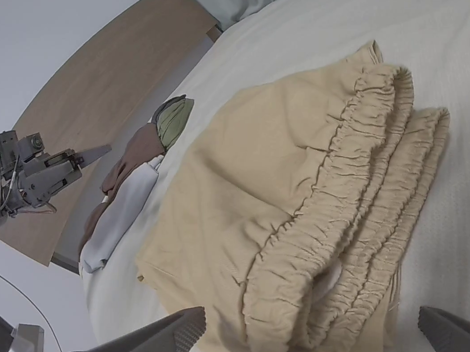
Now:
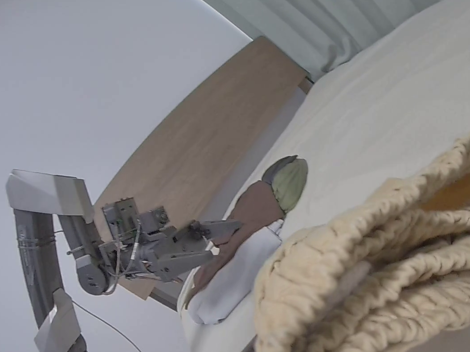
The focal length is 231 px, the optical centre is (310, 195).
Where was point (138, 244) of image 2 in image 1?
[15, 173]
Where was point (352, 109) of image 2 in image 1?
[243, 50]
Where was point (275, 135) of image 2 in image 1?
[175, 84]
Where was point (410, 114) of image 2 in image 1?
[284, 46]
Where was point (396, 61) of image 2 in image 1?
[294, 7]
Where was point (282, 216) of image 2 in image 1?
[163, 152]
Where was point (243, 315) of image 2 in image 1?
[120, 250]
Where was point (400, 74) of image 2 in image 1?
[292, 16]
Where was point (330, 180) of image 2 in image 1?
[206, 111]
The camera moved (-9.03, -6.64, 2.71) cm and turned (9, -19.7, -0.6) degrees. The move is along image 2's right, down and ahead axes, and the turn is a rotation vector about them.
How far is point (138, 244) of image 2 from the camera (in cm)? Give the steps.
Same point in image 1: (15, 173)
Lens distortion: too large to triangulate
Depth ≈ 28.5 cm
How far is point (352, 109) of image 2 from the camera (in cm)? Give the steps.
Same point in image 1: (243, 50)
Lens distortion: too large to triangulate
Depth ≈ 62.7 cm
